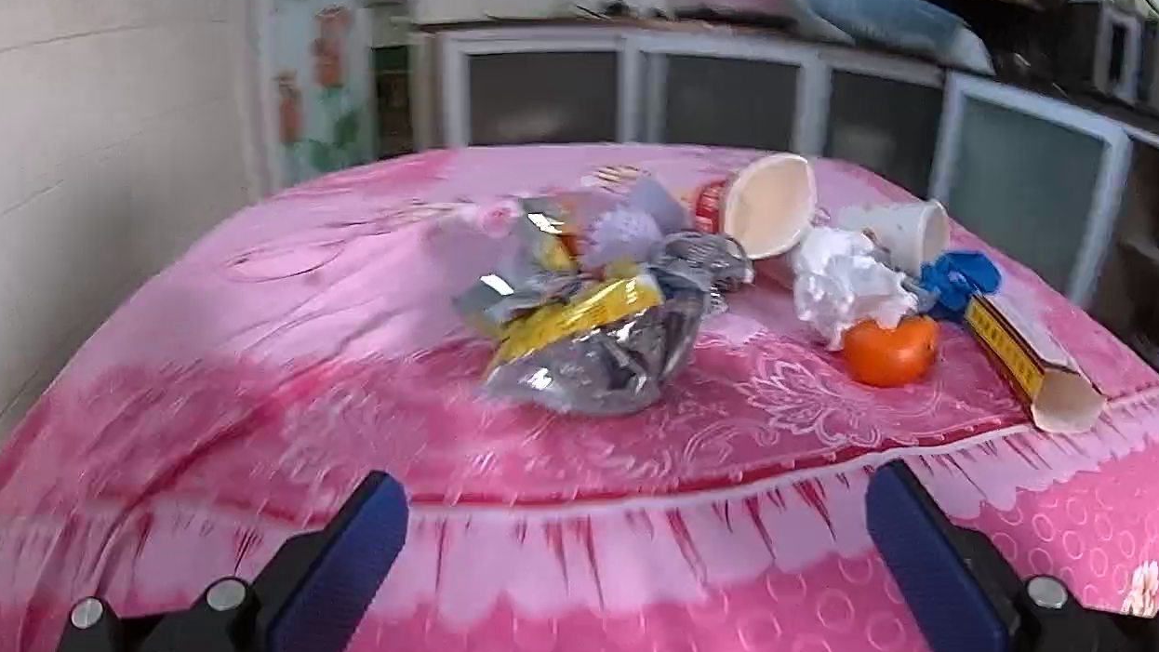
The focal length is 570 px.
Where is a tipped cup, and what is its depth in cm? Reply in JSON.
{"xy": [767, 217], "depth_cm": 36.9}
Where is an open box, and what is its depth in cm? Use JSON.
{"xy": [1032, 365], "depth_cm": 26.6}
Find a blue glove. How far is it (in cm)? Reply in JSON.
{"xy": [963, 277], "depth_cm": 37.6}
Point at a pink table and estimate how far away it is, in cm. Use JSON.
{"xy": [823, 426], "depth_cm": 25.5}
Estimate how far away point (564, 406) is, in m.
0.250
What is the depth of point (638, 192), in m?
0.450
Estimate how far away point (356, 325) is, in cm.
30.7
